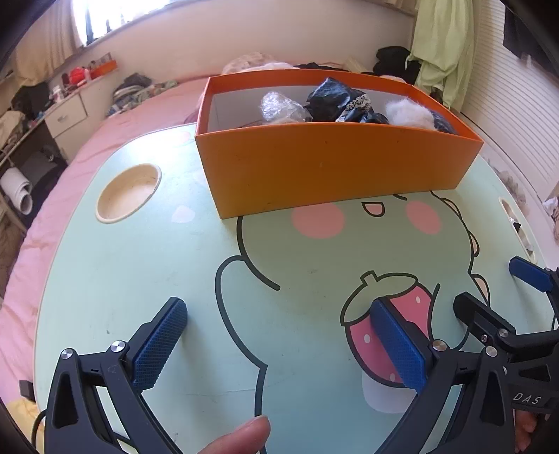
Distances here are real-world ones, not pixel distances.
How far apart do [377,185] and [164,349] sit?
16.5 centimetres

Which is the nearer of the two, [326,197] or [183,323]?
[183,323]

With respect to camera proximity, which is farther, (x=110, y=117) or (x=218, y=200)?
(x=110, y=117)

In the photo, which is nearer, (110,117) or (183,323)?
(183,323)

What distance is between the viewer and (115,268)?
0.123 m

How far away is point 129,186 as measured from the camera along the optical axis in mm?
183

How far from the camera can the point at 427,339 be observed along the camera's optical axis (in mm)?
63

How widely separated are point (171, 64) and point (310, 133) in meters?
1.377

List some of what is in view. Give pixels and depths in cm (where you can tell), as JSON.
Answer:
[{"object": "clear plastic wad", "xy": [279, 107]}, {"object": "black bag", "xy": [332, 96], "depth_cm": 14.4}, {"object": "orange box", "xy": [332, 167], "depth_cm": 12.1}]

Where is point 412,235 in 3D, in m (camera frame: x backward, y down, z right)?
(-0.138, 0.006, 0.098)

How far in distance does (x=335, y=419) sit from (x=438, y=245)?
13.9 centimetres

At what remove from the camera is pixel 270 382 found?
0.087 meters

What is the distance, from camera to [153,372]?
63 mm

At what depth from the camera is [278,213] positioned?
148mm

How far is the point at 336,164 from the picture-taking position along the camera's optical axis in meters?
0.120

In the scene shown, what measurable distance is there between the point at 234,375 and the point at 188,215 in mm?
112

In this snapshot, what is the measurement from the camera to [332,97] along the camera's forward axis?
0.144 meters

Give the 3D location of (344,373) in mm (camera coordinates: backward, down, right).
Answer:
(-89, 74, 34)
